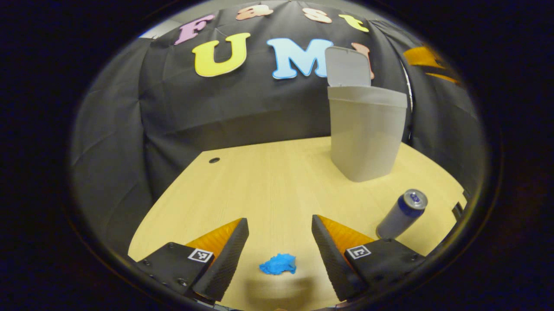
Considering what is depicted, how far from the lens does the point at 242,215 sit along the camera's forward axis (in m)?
0.304

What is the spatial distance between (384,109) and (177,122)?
103.8 centimetres

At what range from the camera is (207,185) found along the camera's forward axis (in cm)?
43.7

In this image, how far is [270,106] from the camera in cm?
71.5

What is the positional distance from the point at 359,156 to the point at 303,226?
256mm

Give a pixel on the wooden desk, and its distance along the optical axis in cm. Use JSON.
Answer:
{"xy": [268, 181], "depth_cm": 43.3}

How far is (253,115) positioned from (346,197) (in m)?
0.656

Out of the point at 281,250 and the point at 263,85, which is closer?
the point at 281,250

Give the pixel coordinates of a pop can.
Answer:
(402, 214)

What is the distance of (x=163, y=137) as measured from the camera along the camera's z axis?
2.422 ft

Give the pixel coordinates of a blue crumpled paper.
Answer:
[278,264]

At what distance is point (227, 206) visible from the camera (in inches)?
13.22

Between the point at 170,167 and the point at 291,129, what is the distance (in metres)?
0.965

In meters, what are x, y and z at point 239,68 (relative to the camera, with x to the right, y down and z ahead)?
(-0.197, -0.574, 0.593)

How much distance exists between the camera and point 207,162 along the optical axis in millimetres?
640

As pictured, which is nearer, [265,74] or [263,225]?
[263,225]

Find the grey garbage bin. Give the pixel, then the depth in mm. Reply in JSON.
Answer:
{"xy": [365, 129], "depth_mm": 292}

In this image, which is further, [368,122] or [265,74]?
[265,74]

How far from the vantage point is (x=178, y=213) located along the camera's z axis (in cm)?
30.4

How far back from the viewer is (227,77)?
613 mm

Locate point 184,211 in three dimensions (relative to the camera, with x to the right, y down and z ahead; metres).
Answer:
(-0.268, 0.169, 0.316)
